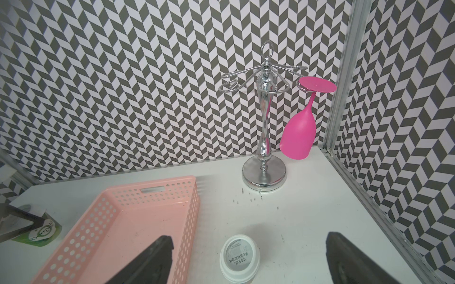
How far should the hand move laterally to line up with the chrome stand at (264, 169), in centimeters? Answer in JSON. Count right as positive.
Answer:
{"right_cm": 7.8}
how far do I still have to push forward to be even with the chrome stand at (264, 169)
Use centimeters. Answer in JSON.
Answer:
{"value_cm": 37.1}
